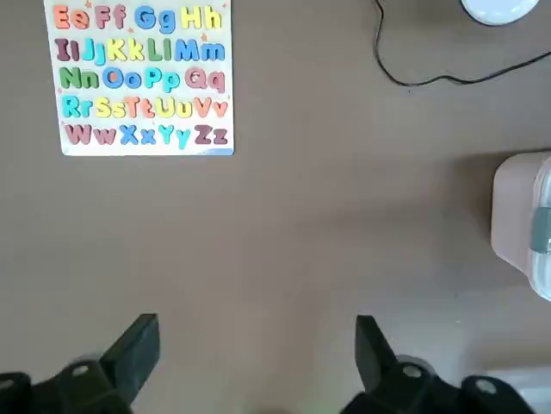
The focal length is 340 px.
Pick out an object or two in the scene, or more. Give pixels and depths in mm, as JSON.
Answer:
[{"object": "bin", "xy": [509, 216], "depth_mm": 534}]

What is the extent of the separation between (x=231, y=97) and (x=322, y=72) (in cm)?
15.9

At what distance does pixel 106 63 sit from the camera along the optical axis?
1.812 feet

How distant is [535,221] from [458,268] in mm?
200

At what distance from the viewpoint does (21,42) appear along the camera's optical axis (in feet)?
1.789

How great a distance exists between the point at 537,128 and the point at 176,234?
26.40 inches

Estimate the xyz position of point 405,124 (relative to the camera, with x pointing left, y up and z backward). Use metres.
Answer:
(-0.224, 0.151, -0.578)

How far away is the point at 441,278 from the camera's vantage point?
63.6 centimetres

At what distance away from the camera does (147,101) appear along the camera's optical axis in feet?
1.853

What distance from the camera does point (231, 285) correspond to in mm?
635

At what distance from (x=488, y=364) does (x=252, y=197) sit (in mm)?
587

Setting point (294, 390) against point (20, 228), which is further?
point (294, 390)

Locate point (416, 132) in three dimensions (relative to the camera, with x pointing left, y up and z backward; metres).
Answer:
(-0.243, 0.139, -0.581)

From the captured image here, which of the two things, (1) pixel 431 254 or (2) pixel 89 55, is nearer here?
(2) pixel 89 55

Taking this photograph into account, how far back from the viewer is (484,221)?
61.4 cm

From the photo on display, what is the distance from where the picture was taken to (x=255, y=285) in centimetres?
63.6

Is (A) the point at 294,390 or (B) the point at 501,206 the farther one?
(A) the point at 294,390

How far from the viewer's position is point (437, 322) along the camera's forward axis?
0.654 metres
